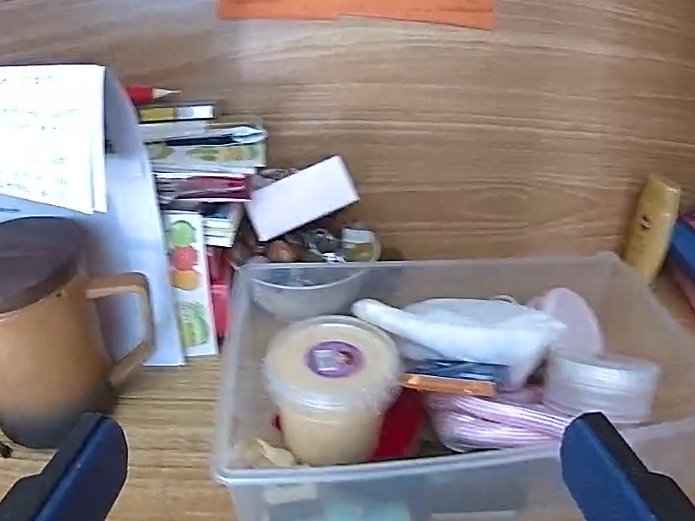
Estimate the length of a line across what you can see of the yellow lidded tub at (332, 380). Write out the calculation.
Physical span ~ 6.4 cm
Edge pixels: (268, 395), (401, 386)
Apparent span = sqrt((401 - 268)**2 + (395 - 386)**2) = 133 px
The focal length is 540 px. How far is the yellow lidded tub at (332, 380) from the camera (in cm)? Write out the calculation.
Distance = focal length * physical span / apparent span = 540 * 6.4 / 133 = 26.0 cm
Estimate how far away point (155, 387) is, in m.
0.33
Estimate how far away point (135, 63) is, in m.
0.36
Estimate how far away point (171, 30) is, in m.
0.36
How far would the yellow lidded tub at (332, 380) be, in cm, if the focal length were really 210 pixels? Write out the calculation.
Distance = focal length * physical span / apparent span = 210 * 6.4 / 133 = 10.1 cm
